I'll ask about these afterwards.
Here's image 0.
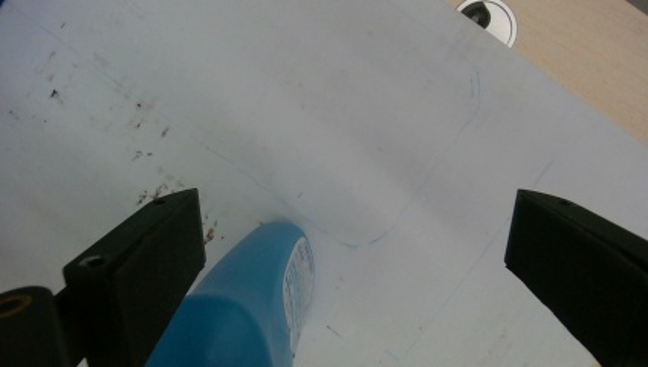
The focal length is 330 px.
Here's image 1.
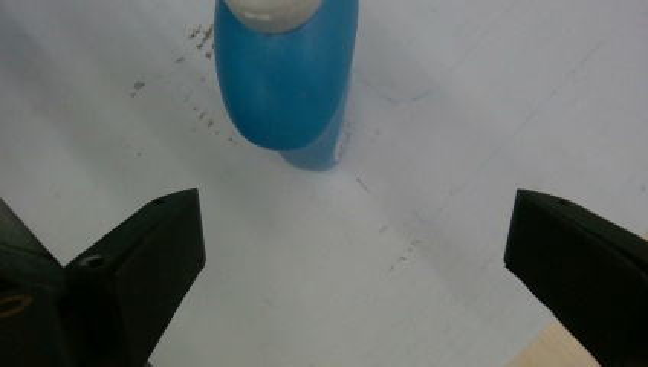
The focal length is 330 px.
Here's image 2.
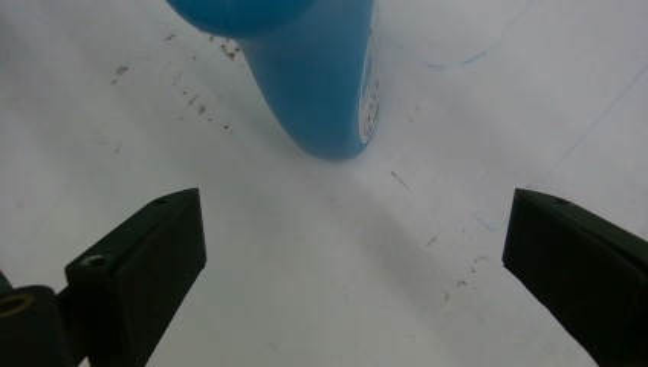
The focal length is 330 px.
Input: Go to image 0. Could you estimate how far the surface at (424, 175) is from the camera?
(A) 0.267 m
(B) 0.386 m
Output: (A) 0.267 m
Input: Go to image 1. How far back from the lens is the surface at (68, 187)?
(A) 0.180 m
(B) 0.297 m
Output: (B) 0.297 m
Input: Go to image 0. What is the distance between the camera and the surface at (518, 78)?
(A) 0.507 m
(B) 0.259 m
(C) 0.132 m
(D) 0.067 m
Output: (B) 0.259 m
